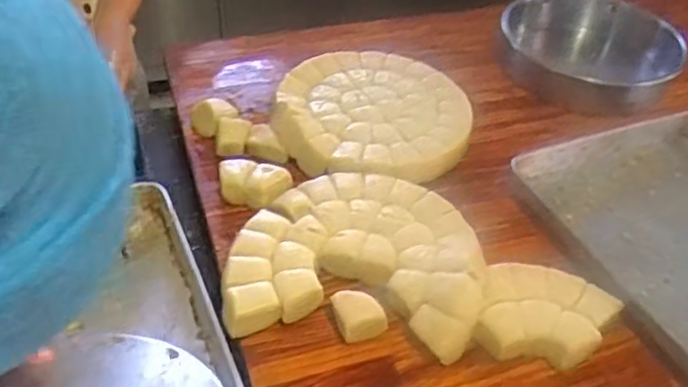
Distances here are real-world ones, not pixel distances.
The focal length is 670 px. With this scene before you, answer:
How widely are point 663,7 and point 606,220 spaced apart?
34.41 inches

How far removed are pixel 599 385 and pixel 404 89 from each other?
568 mm

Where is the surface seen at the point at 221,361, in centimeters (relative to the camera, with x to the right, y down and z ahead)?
(-14.1, 19.5, 77.8)

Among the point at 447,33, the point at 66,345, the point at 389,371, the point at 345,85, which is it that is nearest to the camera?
the point at 66,345

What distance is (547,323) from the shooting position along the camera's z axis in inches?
30.61

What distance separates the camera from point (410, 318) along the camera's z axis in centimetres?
79.8

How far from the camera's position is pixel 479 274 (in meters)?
0.812

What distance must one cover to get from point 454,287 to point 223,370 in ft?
0.927

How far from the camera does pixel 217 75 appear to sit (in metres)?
1.215

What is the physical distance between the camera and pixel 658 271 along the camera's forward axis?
2.985 ft

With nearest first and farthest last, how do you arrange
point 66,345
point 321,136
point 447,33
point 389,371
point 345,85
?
point 66,345, point 389,371, point 321,136, point 345,85, point 447,33

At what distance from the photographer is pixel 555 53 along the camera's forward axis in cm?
141.9

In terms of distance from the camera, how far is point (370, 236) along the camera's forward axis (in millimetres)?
861

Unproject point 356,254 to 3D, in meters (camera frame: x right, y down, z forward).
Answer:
(0.015, 0.076, 0.841)

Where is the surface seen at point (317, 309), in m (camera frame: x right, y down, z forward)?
(-0.032, 0.142, 0.823)

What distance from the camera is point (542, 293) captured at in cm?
83.1

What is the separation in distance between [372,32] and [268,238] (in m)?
0.666

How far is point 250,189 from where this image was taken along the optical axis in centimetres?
94.7

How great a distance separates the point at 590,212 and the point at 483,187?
15.9 centimetres

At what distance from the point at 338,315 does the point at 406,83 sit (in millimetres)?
494

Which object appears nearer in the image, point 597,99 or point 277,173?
point 277,173

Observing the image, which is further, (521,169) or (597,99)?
(597,99)

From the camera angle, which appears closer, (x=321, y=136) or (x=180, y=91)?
(x=321, y=136)
